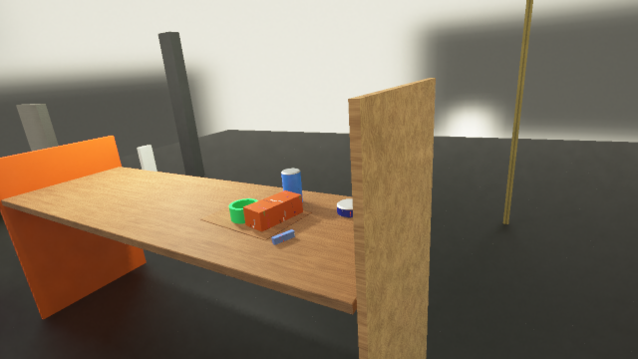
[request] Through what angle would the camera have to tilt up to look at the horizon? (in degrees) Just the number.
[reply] 18
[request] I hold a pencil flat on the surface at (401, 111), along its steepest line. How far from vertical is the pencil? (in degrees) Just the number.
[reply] 0
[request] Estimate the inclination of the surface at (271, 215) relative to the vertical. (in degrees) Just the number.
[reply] 0
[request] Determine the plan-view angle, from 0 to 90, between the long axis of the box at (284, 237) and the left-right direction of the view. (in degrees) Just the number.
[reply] 38
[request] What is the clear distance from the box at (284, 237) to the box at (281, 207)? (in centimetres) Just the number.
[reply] 8
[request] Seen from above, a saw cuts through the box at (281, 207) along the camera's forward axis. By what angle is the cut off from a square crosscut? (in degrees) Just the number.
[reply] 48
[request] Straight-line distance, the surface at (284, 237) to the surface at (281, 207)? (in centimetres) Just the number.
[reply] 13
